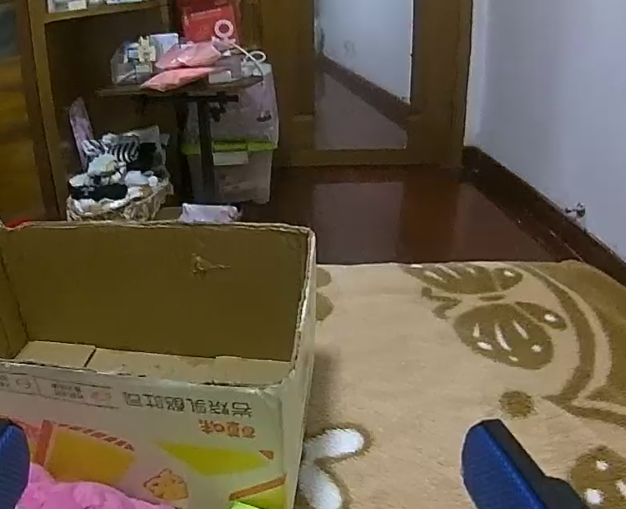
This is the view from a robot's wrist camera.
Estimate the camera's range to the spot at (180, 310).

35 cm.

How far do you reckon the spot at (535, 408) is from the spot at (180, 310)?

26 cm.

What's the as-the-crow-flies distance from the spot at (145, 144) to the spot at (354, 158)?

96 cm.

